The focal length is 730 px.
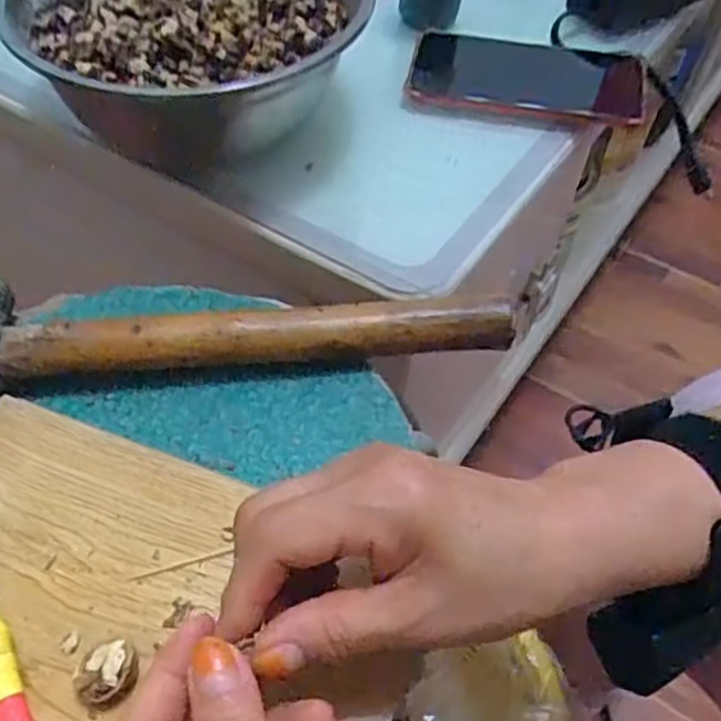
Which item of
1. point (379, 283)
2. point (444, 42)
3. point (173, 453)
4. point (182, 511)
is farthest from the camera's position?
point (444, 42)

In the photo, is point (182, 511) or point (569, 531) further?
point (182, 511)

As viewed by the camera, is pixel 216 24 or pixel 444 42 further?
pixel 444 42

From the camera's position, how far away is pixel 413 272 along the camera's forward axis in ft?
1.425

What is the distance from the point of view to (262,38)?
45.4 cm

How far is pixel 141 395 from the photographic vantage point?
14.92 inches

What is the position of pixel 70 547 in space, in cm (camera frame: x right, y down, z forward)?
(-12.8, 8.3, 30.6)

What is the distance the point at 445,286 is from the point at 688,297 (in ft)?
2.459

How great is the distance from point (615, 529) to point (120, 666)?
0.613 feet

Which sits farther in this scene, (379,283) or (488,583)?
(379,283)

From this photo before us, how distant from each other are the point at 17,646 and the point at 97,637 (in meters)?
0.032

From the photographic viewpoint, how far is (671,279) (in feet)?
3.523

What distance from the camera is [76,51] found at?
0.456 meters

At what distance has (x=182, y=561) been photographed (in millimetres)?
305

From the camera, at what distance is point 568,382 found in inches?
37.56

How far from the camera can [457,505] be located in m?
0.229

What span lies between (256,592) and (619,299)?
902 mm

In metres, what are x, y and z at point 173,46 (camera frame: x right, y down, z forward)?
(-0.109, -0.176, 0.445)

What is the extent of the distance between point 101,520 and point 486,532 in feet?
0.588

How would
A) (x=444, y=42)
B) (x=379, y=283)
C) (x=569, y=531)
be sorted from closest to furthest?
(x=569, y=531), (x=379, y=283), (x=444, y=42)

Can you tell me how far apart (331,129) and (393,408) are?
0.222 metres

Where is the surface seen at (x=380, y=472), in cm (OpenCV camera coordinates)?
(0.6, 3.6, 22.6)

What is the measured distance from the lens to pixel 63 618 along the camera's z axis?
285 mm
